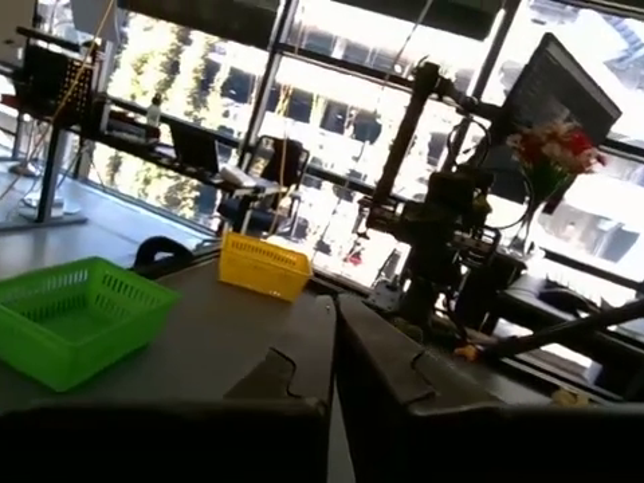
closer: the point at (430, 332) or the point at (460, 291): The point at (430, 332)
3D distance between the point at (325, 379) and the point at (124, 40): 414 cm
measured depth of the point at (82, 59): 205 cm
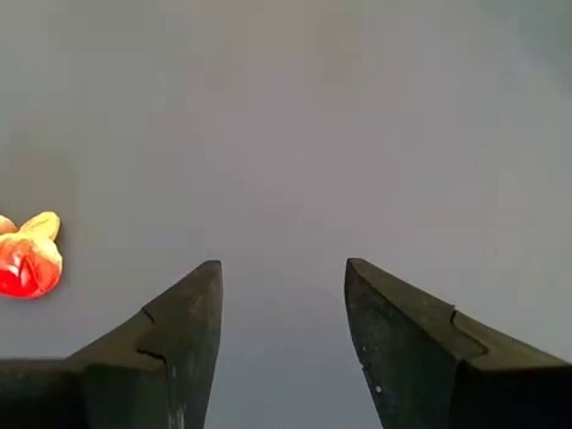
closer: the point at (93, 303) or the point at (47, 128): The point at (93, 303)
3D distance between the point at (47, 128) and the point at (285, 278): 13 cm
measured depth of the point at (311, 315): 15 cm
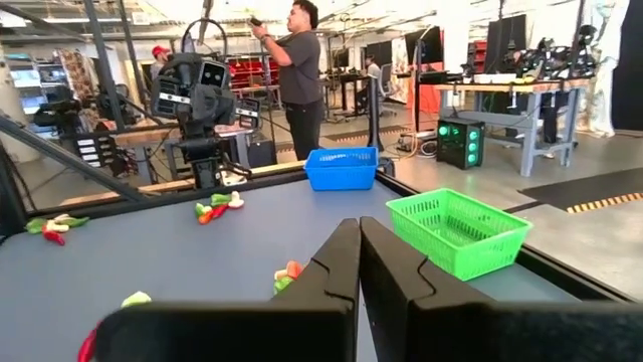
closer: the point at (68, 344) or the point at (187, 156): The point at (68, 344)
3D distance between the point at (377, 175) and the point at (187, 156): 41 cm
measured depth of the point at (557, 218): 228 cm
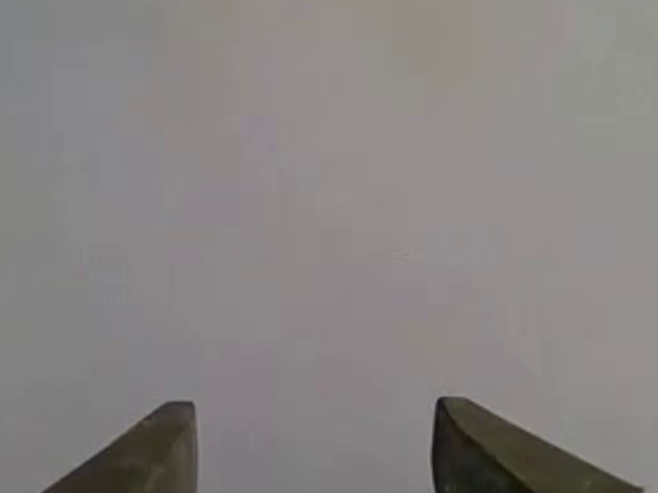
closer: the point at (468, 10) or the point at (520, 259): The point at (520, 259)
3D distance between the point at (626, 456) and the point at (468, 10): 11 cm
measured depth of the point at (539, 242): 17 cm
